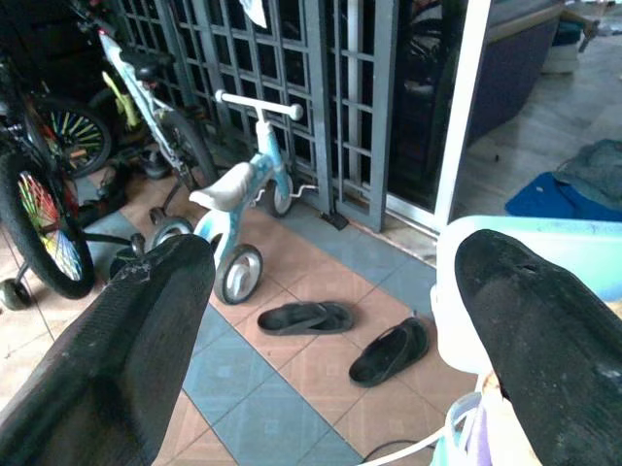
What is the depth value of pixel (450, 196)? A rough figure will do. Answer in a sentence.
It's roughly 113 centimetres from the lens.

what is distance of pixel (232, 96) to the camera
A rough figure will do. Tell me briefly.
Maybe 118 centimetres.

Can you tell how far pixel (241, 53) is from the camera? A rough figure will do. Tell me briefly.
Around 132 centimetres.

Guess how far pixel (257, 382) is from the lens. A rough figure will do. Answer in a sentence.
The depth is 92 centimetres.

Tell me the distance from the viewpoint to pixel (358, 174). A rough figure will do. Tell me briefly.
Roughly 124 centimetres from the viewpoint.

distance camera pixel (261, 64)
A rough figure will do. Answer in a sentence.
The camera is 127 centimetres from pixel (261, 64).

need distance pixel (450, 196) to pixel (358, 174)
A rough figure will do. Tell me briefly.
Looks like 29 centimetres.

